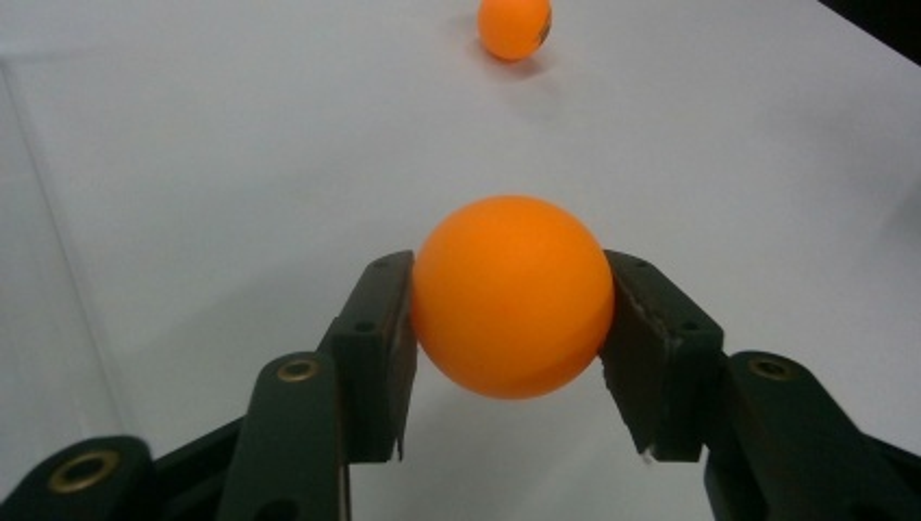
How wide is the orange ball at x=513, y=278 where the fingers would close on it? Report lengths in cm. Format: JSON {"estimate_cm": 3.5}
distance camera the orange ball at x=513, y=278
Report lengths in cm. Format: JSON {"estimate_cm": 7.0}
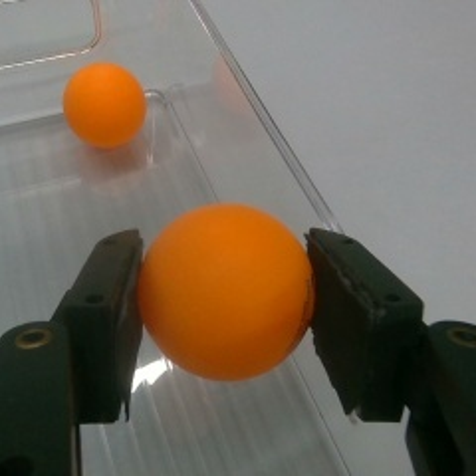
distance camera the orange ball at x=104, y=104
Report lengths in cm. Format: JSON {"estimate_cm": 19.5}
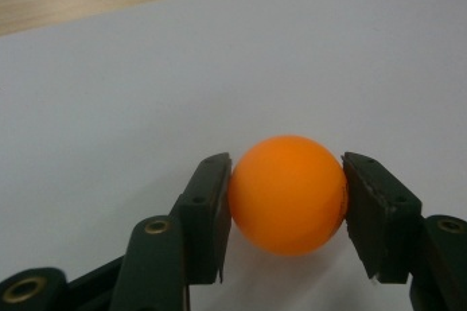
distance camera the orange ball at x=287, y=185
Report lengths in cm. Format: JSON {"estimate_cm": 7.1}
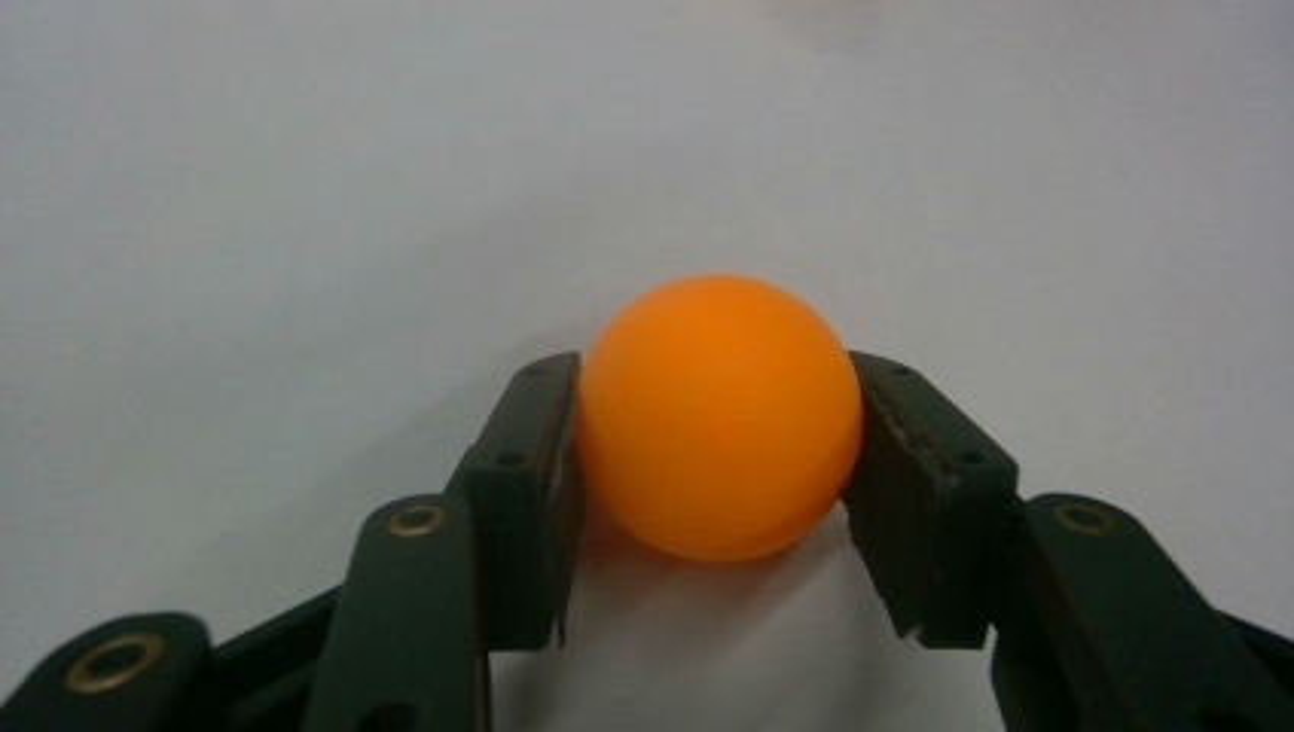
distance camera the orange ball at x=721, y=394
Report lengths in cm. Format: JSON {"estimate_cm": 7.2}
